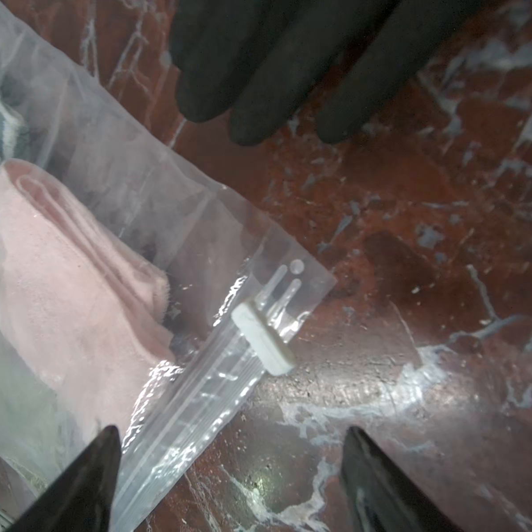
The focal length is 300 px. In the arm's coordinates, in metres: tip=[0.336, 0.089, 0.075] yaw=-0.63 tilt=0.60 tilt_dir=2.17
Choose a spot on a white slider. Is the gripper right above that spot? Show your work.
White slider: pixel (262, 339)
Where the gripper would land: (306, 344)
Gap right in the picture ≈ -0.008 m
Gap up in the picture ≈ 0.016 m
Picture right, in the arm's axes = (cos(yaw), sin(yaw)) = (cos(-0.63), sin(-0.63)) = (0.808, -0.589)
Picture up, in the arm's axes = (-sin(yaw), cos(yaw)) = (0.589, 0.808)
Move = gap right × picture right + gap up × picture up = -0.008 × (0.808, -0.589) + 0.016 × (0.589, 0.808) = (0.003, 0.018) m
Target = tip + move = (0.336, 0.089) + (0.003, 0.018) = (0.339, 0.107) m
Distance to move = √(0.003² + 0.018²) = 0.018 m
Lined up (within 0.02 m)? 0.018 < 0.02, so yes
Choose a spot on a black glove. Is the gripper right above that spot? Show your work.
Black glove: pixel (274, 70)
Where the gripper would land: (306, 344)
Gap right in the picture ≈ -0.012 m
Gap up in the picture ≈ 0.110 m
Picture right, in the arm's axes = (cos(yaw), sin(yaw)) = (cos(-0.63), sin(-0.63)) = (0.808, -0.589)
Picture up, in the arm's axes = (-sin(yaw), cos(yaw)) = (0.589, 0.808)
Move = gap right × picture right + gap up × picture up = -0.012 × (0.808, -0.589) + 0.110 × (0.589, 0.808) = (0.055, 0.096) m
Target = tip + move = (0.336, 0.089) + (0.055, 0.096) = (0.391, 0.185) m
Distance to move = √(0.055² + 0.096²) = 0.111 m
Lined up (within 0.02 m)? 0.111 ≥ 0.02, so no
